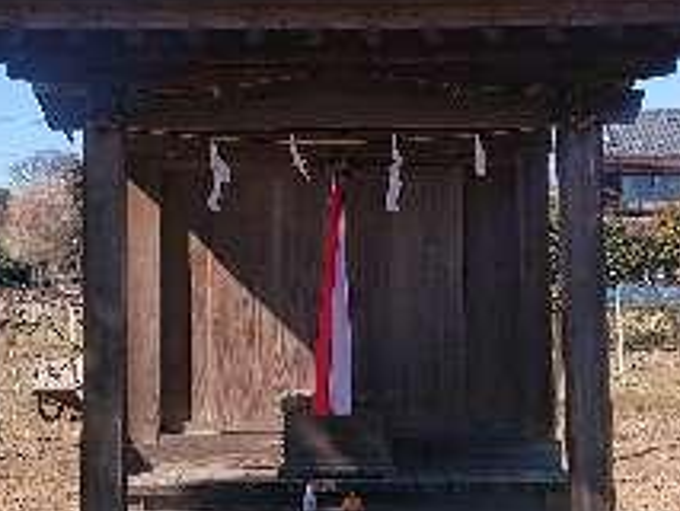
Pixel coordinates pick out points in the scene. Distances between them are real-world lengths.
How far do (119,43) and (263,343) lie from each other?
313cm

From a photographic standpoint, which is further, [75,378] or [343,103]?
[75,378]

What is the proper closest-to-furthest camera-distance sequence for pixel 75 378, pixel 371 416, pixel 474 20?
1. pixel 474 20
2. pixel 371 416
3. pixel 75 378

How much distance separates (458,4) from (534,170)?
369cm

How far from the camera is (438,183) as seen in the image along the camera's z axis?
9860mm

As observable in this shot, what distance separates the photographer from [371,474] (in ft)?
28.7

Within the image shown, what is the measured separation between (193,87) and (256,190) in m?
2.32

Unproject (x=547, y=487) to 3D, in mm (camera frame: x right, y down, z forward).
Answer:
(1259, 1402, 8828)

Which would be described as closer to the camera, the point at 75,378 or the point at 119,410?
the point at 119,410

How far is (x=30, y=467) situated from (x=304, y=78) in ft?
44.3

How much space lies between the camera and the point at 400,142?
9.69 metres

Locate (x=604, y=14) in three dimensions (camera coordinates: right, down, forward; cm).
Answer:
(122, -111, 663)

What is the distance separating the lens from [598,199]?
7444 mm

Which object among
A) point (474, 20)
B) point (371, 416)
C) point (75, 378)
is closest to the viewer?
point (474, 20)

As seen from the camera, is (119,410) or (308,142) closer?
(119,410)

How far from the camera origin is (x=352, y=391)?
367 inches

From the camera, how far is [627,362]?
37710 millimetres

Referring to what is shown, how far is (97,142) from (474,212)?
341 centimetres

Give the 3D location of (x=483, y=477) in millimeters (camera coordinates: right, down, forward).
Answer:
(872, 1345, 8827)

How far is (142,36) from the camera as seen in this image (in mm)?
7072

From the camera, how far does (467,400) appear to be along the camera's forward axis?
9758mm

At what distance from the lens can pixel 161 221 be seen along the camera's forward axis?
32.3ft

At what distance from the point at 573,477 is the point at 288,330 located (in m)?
2.84
